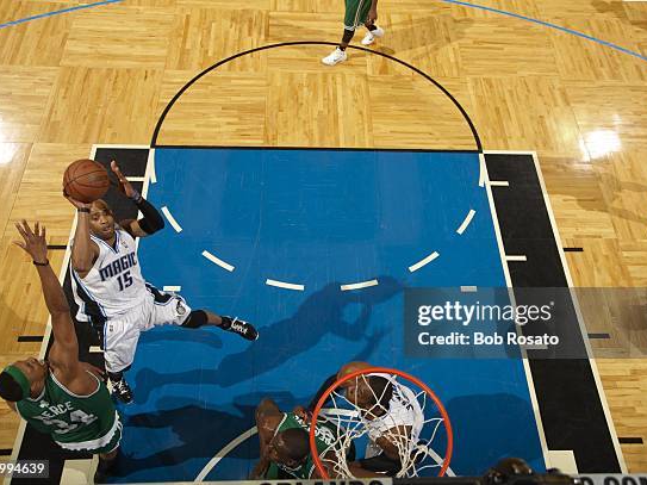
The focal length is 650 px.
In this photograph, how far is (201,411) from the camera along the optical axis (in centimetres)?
511

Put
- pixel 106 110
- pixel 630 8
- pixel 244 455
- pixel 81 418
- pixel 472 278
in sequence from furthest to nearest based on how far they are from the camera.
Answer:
1. pixel 630 8
2. pixel 106 110
3. pixel 472 278
4. pixel 244 455
5. pixel 81 418

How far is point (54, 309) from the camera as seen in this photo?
12.5 ft

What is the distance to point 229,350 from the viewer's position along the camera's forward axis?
17.9ft

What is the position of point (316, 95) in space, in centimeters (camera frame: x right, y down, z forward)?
(-8, -168, 741)

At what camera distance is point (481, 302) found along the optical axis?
229 inches

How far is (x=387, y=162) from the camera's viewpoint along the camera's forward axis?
22.4 feet

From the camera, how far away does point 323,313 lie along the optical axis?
572 centimetres

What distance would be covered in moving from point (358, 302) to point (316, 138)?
6.81 ft

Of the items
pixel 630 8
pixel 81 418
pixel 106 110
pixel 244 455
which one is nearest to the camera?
pixel 81 418

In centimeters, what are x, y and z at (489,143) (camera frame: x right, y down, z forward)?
(182, -108, 704)

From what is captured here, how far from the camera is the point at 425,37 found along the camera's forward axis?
8136 mm

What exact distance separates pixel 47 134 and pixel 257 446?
13.6 feet

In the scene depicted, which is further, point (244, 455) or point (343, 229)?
point (343, 229)

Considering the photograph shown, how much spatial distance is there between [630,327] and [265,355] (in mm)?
3283

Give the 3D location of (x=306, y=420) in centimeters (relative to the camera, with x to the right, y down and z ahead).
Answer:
(-11, 118, 430)

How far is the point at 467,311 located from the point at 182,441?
266cm

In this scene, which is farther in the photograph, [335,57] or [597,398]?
[335,57]

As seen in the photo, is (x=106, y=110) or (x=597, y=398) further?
(x=106, y=110)

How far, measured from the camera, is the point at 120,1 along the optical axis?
8336mm

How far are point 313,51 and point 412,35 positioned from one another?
1.32 m

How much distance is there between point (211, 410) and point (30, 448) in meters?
1.34

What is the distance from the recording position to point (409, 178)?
6.72 metres
